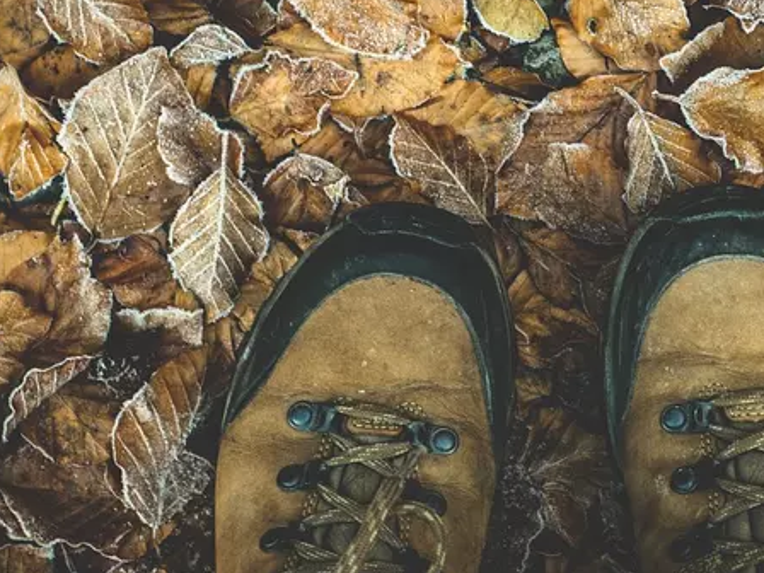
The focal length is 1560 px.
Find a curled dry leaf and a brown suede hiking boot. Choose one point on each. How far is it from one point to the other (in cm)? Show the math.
Curled dry leaf: at (123, 147), depth ≈ 64.5 cm
Brown suede hiking boot: at (742, 469), depth ≈ 63.7 cm
Offset in the image plane ≈ 28.6 cm
Depth offset = 64.5 - 63.7 = 0.8 cm
Straight-line distance = √(offset in the image plane² + depth offset²) = √(28.6² + 0.8²) = 28.6 cm
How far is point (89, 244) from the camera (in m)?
0.650
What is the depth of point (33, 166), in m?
0.645
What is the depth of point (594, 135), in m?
0.658
